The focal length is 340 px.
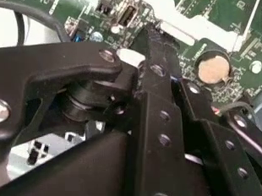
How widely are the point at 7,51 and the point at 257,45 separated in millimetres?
158

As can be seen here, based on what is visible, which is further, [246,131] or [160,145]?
[246,131]

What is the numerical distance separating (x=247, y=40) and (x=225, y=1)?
0.03 meters

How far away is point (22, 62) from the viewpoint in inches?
3.46

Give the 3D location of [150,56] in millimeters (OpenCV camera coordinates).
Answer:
(8, -17, 135)

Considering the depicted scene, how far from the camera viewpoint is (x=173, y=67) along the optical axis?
140 mm

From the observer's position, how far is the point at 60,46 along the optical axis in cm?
10.6

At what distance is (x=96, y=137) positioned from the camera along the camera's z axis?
0.08m

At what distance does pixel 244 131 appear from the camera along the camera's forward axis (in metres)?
0.12

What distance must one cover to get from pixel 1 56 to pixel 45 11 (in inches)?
4.46

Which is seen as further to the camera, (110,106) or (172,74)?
(172,74)

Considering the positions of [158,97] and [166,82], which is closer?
[158,97]

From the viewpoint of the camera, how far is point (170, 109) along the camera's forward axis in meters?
0.10

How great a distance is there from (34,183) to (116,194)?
17 mm

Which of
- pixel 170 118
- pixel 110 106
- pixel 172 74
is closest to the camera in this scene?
pixel 170 118

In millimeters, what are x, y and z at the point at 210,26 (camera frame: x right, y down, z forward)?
(35, -32, 147)

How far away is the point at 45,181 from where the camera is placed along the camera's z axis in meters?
0.07

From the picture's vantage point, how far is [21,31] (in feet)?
0.66

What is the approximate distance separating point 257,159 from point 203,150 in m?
0.02

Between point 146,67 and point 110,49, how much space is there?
0.59 inches

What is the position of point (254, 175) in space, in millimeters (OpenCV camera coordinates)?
(32, 20, 89)

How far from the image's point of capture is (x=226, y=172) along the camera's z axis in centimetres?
8.4

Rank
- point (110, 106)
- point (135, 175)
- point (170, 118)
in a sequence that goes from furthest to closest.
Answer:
point (110, 106)
point (170, 118)
point (135, 175)
